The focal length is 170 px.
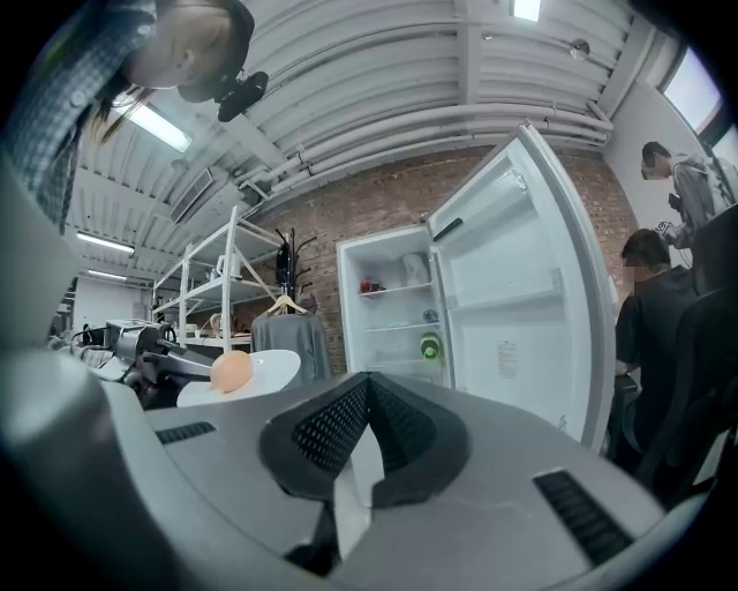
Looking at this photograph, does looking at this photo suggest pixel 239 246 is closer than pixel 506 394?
No

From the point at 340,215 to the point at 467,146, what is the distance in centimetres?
141.9

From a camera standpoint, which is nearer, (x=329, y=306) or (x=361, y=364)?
(x=361, y=364)

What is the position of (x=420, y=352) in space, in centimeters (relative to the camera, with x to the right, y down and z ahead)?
(32.2, 40.1, 107.2)

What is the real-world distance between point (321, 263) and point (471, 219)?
1.317 m

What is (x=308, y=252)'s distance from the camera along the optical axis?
159.4 cm

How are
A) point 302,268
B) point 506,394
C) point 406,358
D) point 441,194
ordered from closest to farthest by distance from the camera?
point 506,394 < point 406,358 < point 441,194 < point 302,268

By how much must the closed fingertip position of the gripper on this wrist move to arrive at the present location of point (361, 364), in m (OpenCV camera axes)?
(-0.038, 0.318, 0.737)

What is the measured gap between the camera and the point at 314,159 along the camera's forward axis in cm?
136.4

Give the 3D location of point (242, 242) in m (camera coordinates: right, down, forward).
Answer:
(-1.162, -0.433, 1.363)

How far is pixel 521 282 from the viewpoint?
0.337 meters

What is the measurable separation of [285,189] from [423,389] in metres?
2.068

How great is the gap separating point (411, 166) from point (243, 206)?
1920 mm

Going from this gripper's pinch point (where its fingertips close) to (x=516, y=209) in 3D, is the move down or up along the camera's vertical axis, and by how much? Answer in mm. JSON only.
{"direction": "up", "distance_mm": 244}

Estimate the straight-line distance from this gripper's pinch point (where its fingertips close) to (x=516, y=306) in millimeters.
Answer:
448

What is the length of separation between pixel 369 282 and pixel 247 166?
1993 mm

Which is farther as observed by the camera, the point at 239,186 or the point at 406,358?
the point at 239,186

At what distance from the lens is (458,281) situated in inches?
21.86

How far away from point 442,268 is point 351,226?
110.9 cm

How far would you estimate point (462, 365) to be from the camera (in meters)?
0.536

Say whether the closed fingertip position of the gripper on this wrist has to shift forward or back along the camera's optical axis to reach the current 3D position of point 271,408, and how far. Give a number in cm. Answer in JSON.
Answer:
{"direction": "back", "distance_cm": 4.7}

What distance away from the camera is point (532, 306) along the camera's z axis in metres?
0.318

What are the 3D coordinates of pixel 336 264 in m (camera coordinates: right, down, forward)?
(-0.296, -0.222, 1.492)

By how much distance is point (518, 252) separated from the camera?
33.8 cm

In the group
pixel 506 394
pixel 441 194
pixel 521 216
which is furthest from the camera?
pixel 441 194

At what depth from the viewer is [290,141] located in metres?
1.385

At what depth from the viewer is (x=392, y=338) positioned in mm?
1140
